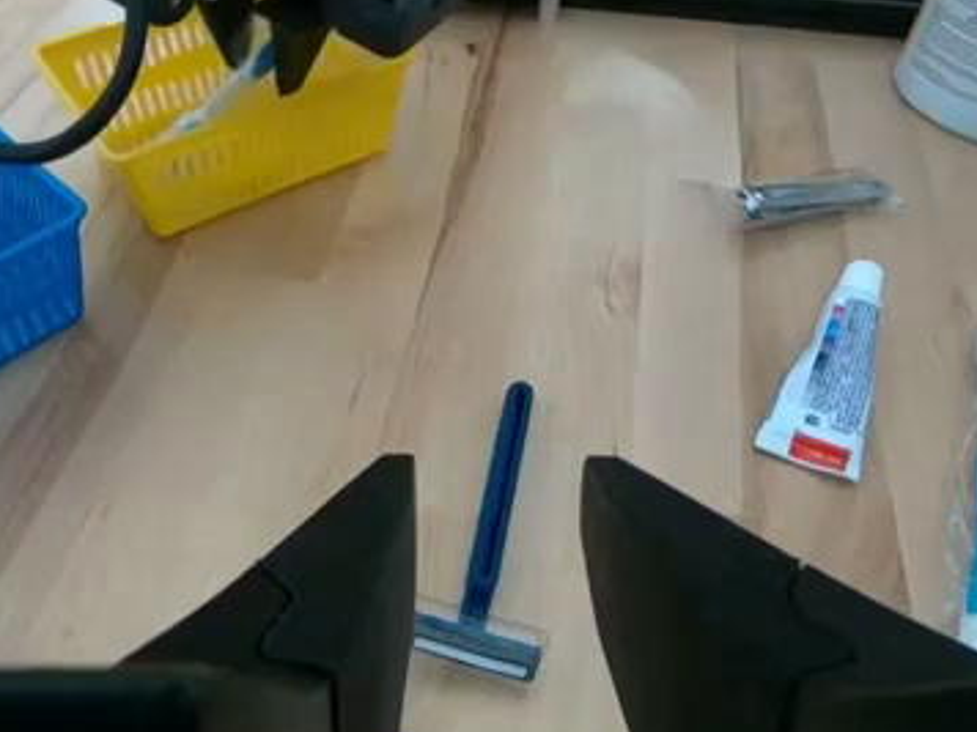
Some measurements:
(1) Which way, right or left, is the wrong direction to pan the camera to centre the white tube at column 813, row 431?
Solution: left
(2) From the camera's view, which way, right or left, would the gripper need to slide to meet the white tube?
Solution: right
